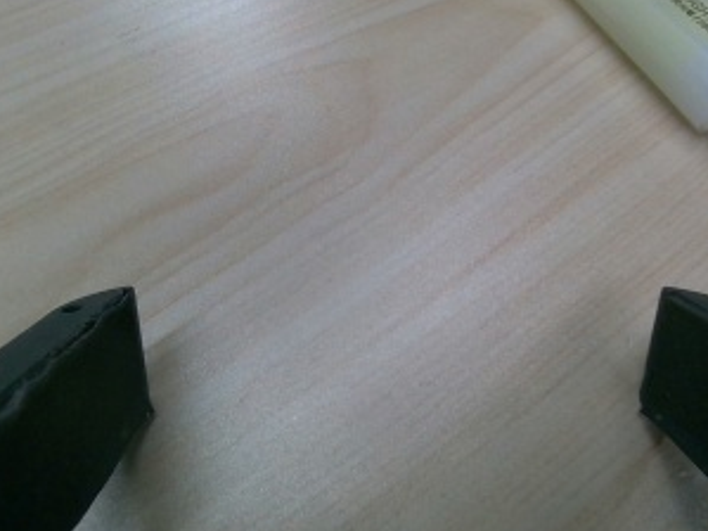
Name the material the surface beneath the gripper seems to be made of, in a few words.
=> Wood or wood-effect laminate
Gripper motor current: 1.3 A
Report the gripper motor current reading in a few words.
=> 1.3 A
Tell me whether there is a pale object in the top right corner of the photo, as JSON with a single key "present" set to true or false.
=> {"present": true}
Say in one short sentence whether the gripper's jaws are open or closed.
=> The gripper's jaws are open.
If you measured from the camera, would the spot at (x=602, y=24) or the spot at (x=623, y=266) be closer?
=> spot at (x=623, y=266)
